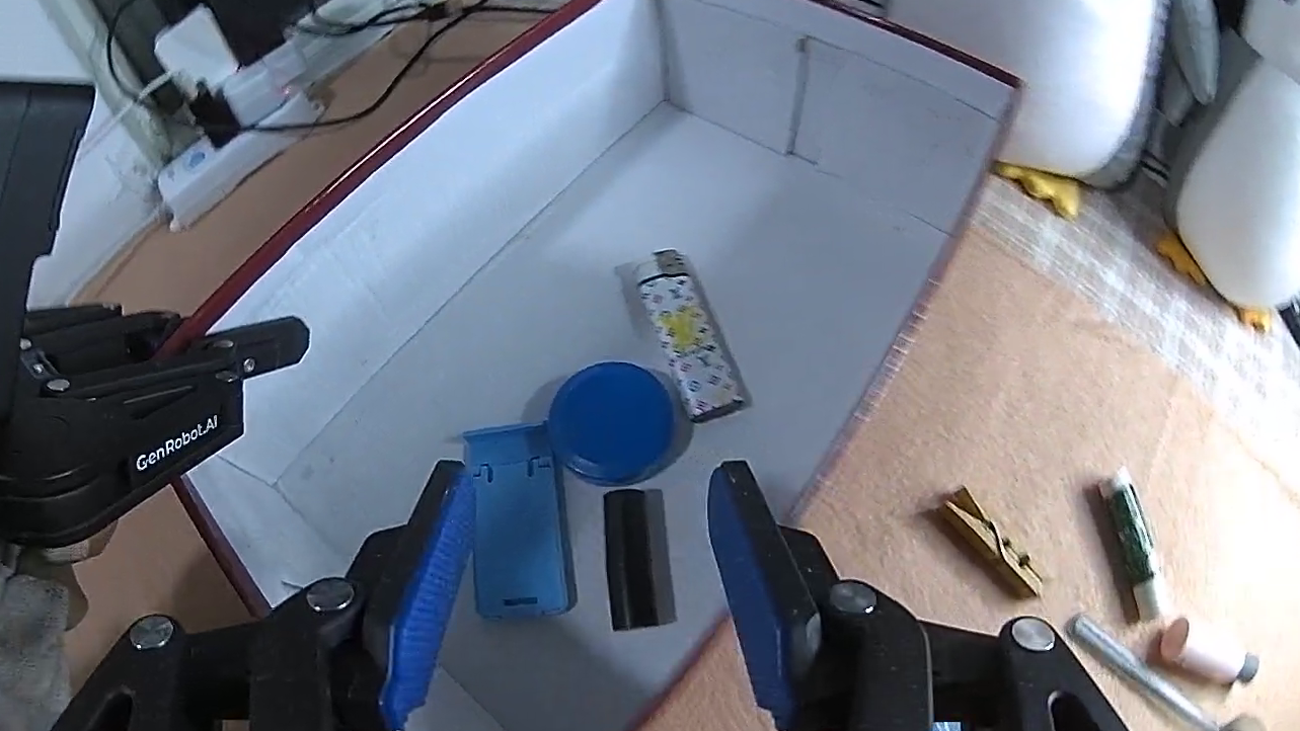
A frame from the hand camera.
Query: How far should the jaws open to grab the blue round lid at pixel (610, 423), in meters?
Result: 0.052 meters
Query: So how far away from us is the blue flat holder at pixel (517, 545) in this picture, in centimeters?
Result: 22.7 centimeters
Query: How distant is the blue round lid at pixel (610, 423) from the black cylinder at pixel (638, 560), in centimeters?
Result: 5.5 centimeters
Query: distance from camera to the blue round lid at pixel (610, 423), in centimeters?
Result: 24.0 centimeters
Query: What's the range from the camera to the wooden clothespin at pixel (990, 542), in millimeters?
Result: 193 millimeters
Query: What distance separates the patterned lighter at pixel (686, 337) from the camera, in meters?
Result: 0.259 meters
